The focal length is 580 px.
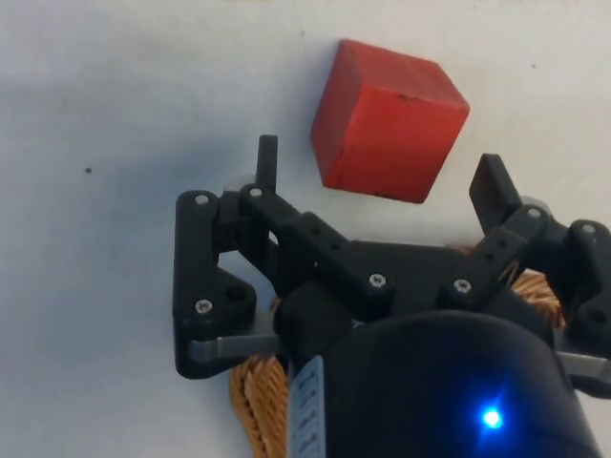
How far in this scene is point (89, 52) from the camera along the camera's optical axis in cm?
25.0

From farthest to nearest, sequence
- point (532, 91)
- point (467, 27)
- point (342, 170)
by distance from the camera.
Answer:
point (532, 91) → point (467, 27) → point (342, 170)

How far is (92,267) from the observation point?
1.058 feet

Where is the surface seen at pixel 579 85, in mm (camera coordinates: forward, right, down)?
(291, 135, -76)

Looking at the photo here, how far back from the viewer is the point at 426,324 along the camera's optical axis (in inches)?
4.66

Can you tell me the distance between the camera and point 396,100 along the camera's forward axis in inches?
8.89

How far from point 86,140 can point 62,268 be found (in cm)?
8.3

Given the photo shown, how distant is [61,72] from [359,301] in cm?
18.9

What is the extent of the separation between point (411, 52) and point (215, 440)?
31.5 centimetres

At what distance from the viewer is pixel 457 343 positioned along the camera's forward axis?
114 mm

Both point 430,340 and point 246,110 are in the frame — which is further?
point 246,110

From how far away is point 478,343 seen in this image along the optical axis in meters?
0.11

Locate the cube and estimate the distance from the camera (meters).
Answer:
(389, 120), 0.231 meters

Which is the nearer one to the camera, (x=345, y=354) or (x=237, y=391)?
(x=345, y=354)

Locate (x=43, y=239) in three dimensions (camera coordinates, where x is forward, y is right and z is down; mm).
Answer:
(306, -138, 0)

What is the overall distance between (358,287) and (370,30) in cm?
16.3

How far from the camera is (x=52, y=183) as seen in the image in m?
0.29

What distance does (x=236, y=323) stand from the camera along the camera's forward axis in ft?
0.47
